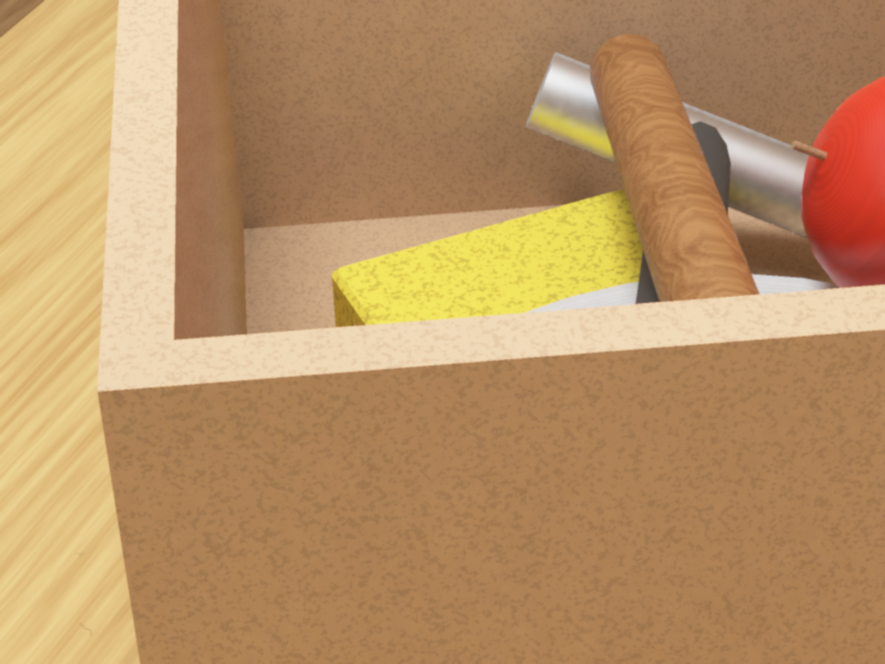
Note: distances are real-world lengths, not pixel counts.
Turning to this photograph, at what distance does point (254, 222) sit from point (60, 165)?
9.1 centimetres

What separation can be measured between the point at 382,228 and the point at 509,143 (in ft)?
0.18

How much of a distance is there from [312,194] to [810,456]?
0.42 meters

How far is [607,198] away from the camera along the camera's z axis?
756 mm

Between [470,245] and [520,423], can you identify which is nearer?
[520,423]

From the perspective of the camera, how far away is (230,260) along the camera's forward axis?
2.161 ft

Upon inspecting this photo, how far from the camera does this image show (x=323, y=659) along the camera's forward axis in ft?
1.38

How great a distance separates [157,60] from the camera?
0.47 m

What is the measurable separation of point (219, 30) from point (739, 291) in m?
0.23

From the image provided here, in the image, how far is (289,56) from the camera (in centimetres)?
76.2

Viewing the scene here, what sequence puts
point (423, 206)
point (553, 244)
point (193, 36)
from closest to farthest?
1. point (193, 36)
2. point (553, 244)
3. point (423, 206)

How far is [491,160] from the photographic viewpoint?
79.5 centimetres

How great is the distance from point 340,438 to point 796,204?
0.38 meters

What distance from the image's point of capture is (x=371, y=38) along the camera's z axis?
2.497 feet

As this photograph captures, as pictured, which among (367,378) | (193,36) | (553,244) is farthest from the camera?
(553,244)

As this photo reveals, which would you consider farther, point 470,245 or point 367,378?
point 470,245

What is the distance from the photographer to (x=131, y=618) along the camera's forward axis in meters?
0.65

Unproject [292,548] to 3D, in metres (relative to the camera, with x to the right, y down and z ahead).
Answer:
(-0.027, 0.039, 0.403)

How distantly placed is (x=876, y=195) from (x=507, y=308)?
139 mm

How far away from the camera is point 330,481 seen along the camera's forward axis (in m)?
0.40

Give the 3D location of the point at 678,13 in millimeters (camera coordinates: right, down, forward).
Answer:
(80, -108, 766)

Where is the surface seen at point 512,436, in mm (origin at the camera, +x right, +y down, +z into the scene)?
(12, 18, 392)

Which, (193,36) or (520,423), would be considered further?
(193,36)
